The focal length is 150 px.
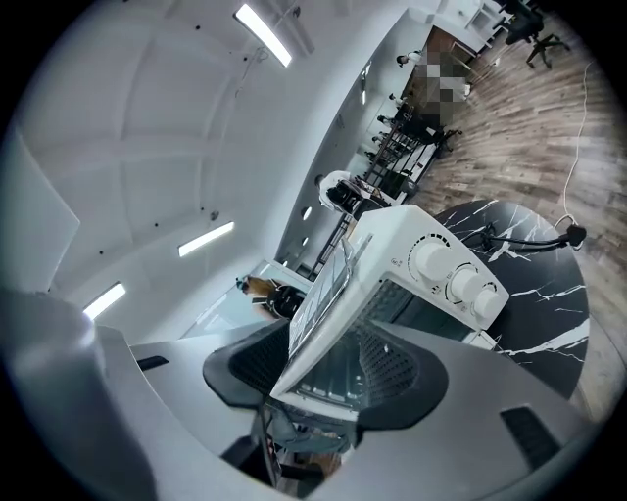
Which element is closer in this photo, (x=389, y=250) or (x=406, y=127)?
(x=389, y=250)

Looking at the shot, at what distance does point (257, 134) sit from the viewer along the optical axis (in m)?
2.52

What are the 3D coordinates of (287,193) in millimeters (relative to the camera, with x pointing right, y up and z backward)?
(-758, 1311, -3289)

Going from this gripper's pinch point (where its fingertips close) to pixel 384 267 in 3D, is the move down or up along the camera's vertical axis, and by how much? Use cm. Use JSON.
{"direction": "up", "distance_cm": 3.5}

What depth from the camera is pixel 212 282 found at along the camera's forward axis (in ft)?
9.39

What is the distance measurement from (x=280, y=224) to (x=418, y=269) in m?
3.80

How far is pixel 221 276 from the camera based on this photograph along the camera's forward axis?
122.01 inches

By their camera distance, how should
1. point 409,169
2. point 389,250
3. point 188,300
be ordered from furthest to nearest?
1. point 409,169
2. point 188,300
3. point 389,250

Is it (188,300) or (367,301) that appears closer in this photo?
(367,301)

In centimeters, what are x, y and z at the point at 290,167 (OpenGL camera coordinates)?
(-65.3, 180.4, -299.8)

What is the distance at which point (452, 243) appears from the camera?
126mm

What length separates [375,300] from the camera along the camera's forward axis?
1.375 feet

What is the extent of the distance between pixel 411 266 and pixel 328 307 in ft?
0.38

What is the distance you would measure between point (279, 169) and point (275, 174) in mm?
149

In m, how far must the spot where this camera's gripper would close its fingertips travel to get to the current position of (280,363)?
0.04

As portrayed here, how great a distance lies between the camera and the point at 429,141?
186.5 centimetres

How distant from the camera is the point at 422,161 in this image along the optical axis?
238.1 cm

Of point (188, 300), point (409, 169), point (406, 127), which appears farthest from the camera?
point (409, 169)

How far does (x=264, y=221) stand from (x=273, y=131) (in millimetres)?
2192

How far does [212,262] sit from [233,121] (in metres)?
3.05

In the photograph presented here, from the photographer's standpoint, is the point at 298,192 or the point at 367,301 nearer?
the point at 367,301

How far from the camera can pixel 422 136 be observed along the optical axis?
181.0 centimetres

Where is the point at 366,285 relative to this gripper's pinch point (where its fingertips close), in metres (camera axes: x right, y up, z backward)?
(0.056, 0.016, -0.041)

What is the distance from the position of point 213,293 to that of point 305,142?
3.75m

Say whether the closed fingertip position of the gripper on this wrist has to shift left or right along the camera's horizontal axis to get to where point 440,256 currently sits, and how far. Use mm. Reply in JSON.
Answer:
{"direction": "right", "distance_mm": 119}

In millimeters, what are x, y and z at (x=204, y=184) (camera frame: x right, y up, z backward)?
(-2308, 1295, -2371)

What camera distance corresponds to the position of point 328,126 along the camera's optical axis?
244.5cm
